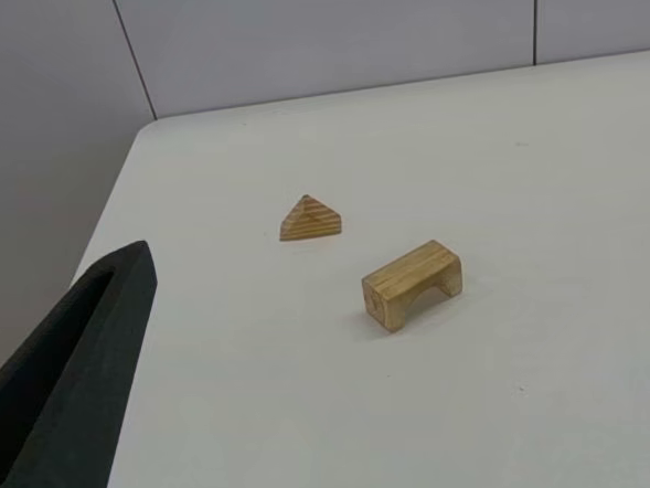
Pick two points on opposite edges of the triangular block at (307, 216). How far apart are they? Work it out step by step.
Physical span ≈ 4.2 cm
Edge pixels: (284, 219), (338, 214)
Span in pixels = sqrt((338 - 284)^2 + (219 - 214)^2) = 54 px
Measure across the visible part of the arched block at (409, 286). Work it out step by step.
Physical span ≈ 6.9 cm
Edge pixels: (367, 312), (458, 257)
Span in pixels = sqrt((458 - 367)^2 + (312 - 257)^2) = 106 px
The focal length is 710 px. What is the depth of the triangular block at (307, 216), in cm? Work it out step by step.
Distance = focal length * physical span / span in pixels = 710 * 4.2 / 54 = 55.2 cm
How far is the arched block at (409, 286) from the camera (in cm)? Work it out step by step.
Distance = focal length * physical span / span in pixels = 710 * 6.9 / 106 = 46.2 cm
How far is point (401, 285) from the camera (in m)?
0.446
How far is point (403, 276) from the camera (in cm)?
45.3
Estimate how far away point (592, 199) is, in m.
0.542
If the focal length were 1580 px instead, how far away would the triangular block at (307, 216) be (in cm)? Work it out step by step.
Distance = focal length * physical span / span in pixels = 1580 * 4.2 / 54 = 122.9 cm
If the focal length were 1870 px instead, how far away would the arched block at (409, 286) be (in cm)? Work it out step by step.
Distance = focal length * physical span / span in pixels = 1870 * 6.9 / 106 = 121.7 cm
